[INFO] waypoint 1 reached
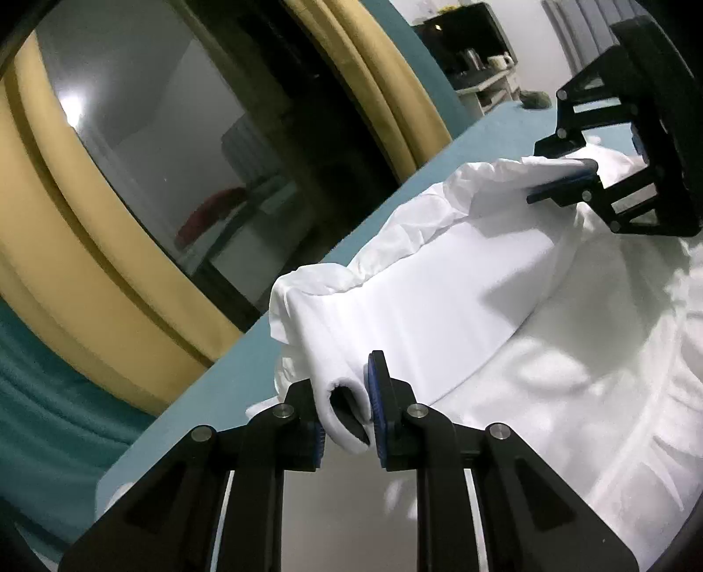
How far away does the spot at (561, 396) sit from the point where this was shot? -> About 108 mm.
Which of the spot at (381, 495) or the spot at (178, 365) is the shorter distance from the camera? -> The spot at (381, 495) is closest.
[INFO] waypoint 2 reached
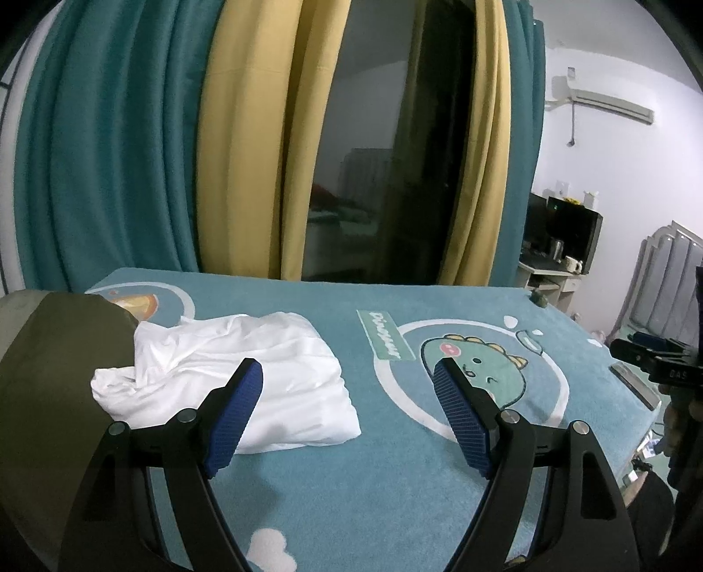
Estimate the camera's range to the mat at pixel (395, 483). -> Close to 206 mm.
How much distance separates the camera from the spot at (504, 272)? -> 1151 mm.
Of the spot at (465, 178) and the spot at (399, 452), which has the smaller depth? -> The spot at (399, 452), I think.
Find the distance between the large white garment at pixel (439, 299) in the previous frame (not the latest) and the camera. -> The camera is 138 mm from the large white garment at pixel (439, 299) in the previous frame (not the latest).
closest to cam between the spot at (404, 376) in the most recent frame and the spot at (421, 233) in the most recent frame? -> The spot at (404, 376) in the most recent frame is the nearer one.
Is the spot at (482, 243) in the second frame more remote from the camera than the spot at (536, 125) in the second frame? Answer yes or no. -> no
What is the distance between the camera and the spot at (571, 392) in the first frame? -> Somewhere near 105 mm.
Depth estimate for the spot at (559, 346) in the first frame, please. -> That's 122 mm.
